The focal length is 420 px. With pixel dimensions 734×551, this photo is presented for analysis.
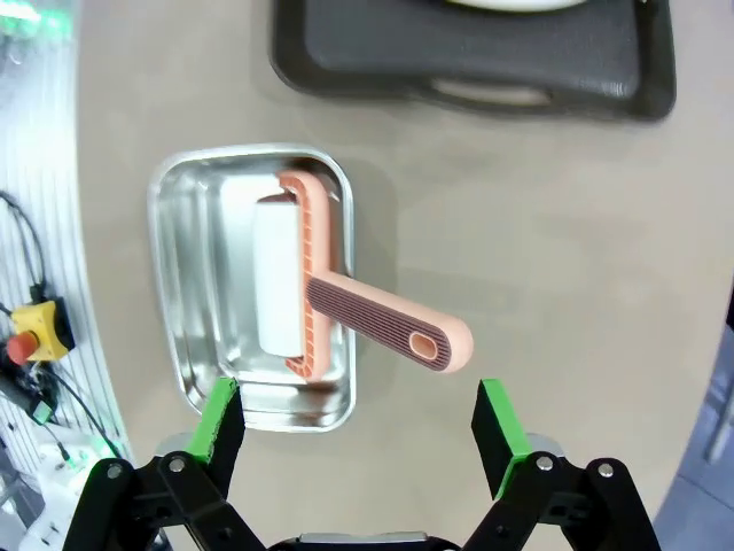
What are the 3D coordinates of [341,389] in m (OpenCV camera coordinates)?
(-0.020, 0.076, 0.288)

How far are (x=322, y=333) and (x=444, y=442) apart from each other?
0.525ft

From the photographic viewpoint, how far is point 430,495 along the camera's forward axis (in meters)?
0.351

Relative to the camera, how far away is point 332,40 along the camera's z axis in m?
0.251

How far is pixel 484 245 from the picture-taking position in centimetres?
29.0

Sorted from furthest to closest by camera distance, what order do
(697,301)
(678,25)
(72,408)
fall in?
(72,408) → (697,301) → (678,25)

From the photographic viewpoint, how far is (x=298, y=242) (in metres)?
0.250

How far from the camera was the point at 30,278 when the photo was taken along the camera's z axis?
1.562ft

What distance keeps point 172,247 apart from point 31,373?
1.610 ft

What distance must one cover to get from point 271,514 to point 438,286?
0.286 meters

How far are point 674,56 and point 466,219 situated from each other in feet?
0.773

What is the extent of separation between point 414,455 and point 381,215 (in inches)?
8.11

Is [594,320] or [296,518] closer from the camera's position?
[594,320]

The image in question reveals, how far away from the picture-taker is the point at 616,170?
0.879 feet

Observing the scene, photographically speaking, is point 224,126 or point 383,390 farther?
point 383,390

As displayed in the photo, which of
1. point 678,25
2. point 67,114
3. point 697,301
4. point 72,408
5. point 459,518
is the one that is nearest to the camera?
point 678,25

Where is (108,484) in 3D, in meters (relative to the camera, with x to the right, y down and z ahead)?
(-0.062, 0.048, 0.077)

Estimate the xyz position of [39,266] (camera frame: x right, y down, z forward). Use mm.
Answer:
(-479, -23, 470)

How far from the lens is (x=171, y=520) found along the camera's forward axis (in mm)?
85

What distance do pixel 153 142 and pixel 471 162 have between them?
240 millimetres

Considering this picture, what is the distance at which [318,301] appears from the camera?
0.780ft

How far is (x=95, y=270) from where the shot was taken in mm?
312

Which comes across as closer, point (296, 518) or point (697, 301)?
point (697, 301)
